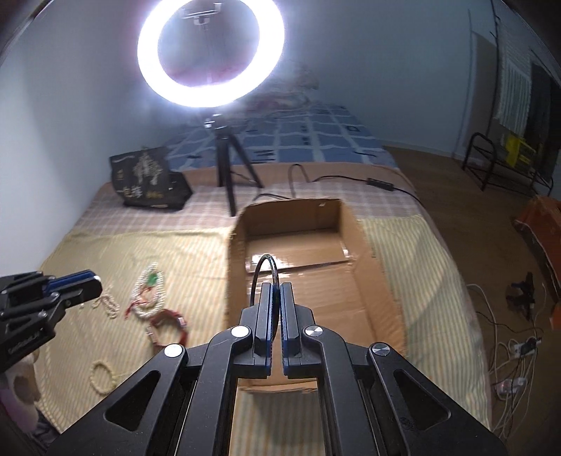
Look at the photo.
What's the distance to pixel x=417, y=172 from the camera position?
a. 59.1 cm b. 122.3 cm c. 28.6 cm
b
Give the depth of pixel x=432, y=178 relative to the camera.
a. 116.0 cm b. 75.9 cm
a
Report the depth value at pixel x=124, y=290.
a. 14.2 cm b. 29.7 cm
b
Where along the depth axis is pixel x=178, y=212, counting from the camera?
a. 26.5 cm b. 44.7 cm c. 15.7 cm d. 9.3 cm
b
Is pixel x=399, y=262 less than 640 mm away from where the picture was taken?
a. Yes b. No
a
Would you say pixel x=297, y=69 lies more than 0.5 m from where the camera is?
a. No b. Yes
b
